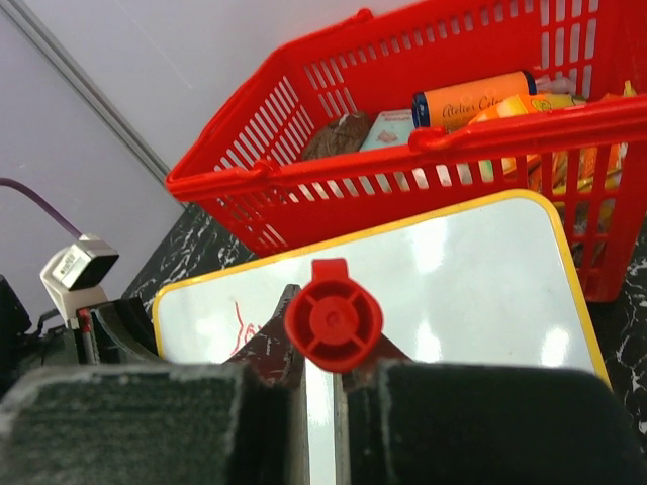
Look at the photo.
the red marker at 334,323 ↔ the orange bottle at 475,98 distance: 465 millimetres
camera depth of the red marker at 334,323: 64 millimetres
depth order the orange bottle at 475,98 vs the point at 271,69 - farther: the point at 271,69
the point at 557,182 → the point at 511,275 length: 98 millimetres
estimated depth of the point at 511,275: 256 millimetres
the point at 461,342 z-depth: 266 millimetres
